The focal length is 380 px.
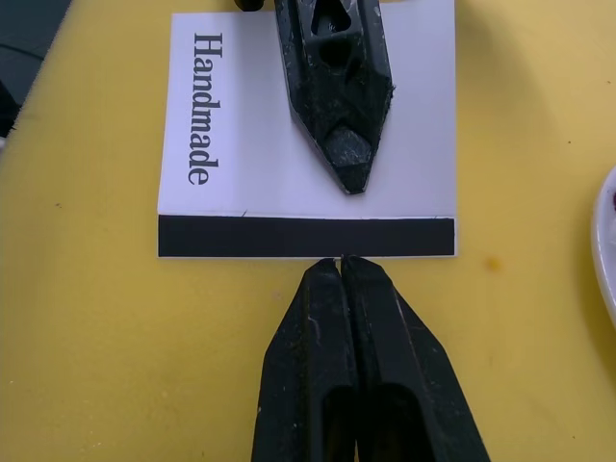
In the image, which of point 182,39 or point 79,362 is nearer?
point 79,362

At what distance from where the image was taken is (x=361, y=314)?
0.231ft

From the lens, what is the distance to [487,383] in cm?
9.4

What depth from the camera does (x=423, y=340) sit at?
0.068 metres

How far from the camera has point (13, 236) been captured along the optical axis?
3.88 inches

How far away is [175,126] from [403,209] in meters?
0.069

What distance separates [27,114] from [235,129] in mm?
62

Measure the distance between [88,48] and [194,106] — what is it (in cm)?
4.3

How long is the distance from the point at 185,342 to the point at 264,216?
3.8 centimetres

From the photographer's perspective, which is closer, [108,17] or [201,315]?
[201,315]

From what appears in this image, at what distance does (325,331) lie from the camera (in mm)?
66

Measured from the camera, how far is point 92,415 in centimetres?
8.5

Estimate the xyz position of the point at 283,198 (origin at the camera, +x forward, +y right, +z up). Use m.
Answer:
(0.105, -0.007, 0.008)

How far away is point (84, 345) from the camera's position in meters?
0.092

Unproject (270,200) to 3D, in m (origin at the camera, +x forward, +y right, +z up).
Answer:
(0.104, -0.010, 0.007)

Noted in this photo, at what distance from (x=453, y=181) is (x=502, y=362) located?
52 millimetres

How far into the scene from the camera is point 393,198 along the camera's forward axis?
10.8 centimetres

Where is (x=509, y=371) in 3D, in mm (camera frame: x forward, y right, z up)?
(96, 52, -37)

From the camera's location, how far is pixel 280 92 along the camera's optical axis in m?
0.113

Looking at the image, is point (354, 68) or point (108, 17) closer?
point (354, 68)
